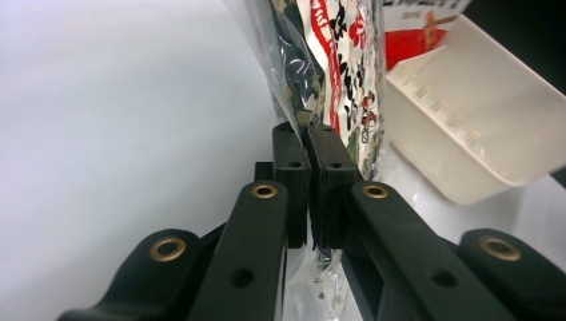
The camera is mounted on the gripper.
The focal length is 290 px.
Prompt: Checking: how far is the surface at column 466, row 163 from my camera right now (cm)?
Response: The surface at column 466, row 163 sits about 23.3cm away.

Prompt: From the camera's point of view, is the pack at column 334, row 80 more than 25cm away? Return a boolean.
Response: false

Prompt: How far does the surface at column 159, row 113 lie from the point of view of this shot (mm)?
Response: Looks like 199mm.

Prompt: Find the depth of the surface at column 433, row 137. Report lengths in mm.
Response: It's about 242mm away.

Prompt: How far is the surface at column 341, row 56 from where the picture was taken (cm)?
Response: About 13.3cm from the camera.

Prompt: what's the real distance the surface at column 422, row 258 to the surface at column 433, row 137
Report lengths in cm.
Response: About 21.5cm, straight-line.

